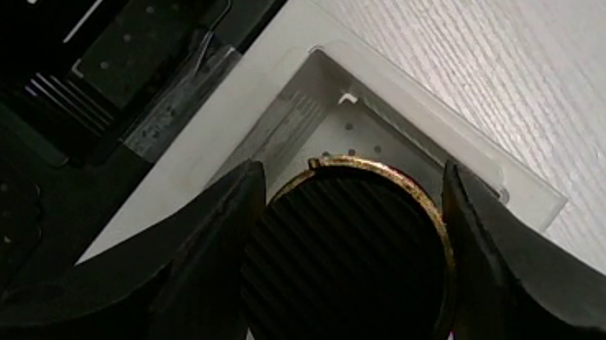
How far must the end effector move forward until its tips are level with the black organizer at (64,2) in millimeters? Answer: ~126 mm
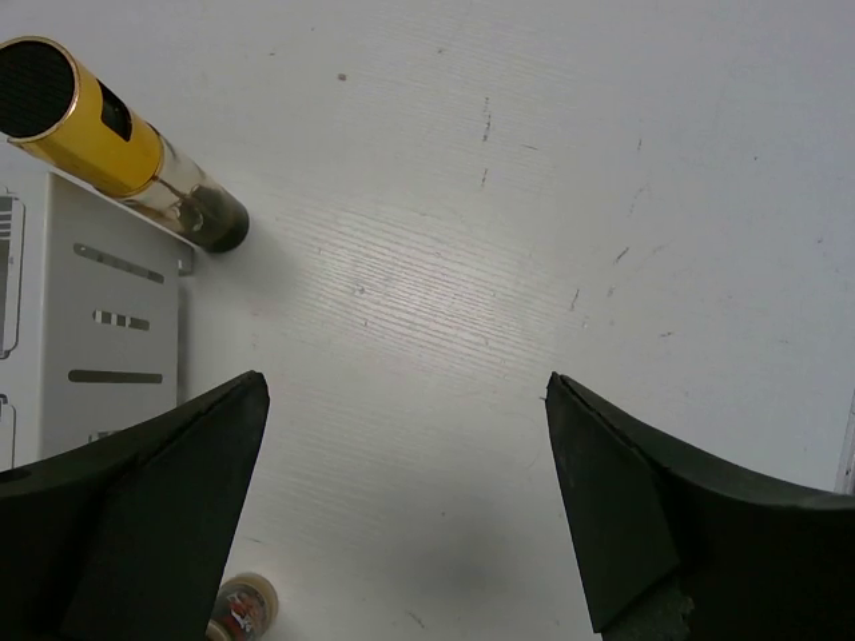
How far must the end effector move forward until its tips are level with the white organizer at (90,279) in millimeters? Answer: ~101 mm
